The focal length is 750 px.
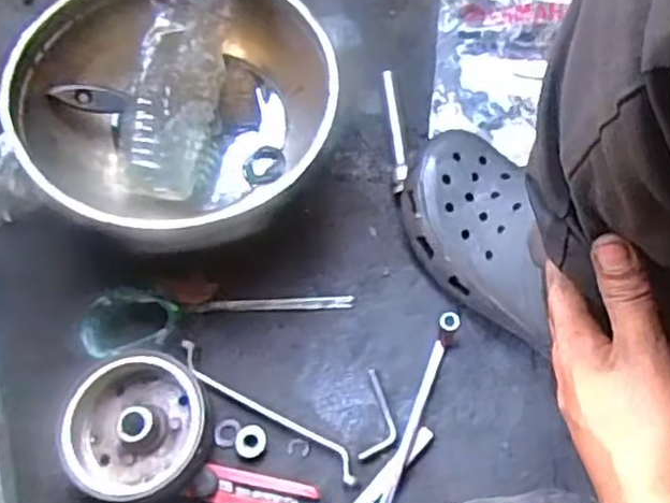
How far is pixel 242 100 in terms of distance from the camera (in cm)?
67.2

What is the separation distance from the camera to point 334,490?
59.1 centimetres

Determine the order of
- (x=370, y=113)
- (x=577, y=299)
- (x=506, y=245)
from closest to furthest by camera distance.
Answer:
(x=577, y=299), (x=506, y=245), (x=370, y=113)

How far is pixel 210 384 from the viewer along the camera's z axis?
0.621m

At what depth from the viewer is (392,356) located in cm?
62.1

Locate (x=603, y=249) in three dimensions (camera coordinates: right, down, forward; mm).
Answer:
(123, -1, 332)

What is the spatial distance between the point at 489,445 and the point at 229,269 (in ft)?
0.854

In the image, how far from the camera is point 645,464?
1.002 ft

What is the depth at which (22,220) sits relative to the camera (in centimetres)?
65.3

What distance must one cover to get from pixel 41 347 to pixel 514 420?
38.9 centimetres

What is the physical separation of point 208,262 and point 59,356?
0.138 m

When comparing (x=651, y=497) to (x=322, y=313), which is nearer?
(x=651, y=497)

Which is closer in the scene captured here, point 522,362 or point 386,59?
point 522,362

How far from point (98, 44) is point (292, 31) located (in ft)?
0.542

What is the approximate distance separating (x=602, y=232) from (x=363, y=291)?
1.050ft

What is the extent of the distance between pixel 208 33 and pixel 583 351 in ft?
1.391

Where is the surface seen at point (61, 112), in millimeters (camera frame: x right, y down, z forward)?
(-236, -121, 677)

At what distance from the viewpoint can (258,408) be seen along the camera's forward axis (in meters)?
0.617

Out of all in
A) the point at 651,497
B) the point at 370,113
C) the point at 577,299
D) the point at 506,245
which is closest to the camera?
the point at 651,497

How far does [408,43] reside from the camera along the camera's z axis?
0.719m

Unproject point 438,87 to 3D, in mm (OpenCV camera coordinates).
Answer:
(98, -155, 702)

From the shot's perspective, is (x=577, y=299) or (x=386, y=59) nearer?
(x=577, y=299)

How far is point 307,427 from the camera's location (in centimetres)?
61.3
